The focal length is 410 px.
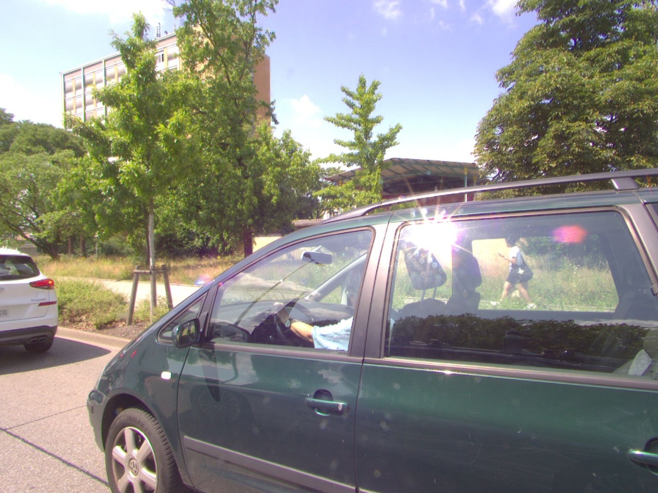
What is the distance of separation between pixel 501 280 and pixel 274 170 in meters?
16.6

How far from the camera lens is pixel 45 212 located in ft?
98.3

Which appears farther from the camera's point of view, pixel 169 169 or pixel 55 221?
pixel 55 221

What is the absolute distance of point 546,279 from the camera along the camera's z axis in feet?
4.61

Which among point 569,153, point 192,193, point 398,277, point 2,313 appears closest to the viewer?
point 398,277

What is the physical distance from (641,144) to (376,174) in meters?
8.51

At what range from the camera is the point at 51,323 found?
5.99 metres

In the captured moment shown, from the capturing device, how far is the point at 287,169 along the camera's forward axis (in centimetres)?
1834

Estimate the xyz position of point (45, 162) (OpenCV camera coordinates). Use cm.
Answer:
(-1914, -545, 2735)

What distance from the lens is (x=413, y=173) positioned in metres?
48.7

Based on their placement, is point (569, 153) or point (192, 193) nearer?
point (569, 153)

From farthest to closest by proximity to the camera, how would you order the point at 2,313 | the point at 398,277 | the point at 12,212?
1. the point at 12,212
2. the point at 2,313
3. the point at 398,277

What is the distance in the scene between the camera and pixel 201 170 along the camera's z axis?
8487mm

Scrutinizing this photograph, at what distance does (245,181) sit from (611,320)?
59.7 ft

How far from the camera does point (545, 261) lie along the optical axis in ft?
4.76

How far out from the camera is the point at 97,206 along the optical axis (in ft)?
57.4

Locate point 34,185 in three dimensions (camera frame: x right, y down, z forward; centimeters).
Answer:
(-2211, -443, 3039)

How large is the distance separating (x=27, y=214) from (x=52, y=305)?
109ft

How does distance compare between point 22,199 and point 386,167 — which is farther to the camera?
point 22,199

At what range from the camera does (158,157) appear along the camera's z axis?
753 centimetres

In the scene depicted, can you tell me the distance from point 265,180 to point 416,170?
3312 centimetres

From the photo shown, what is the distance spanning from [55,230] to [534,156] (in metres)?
28.0

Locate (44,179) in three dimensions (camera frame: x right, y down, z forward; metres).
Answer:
(-18.58, -4.23, 26.48)
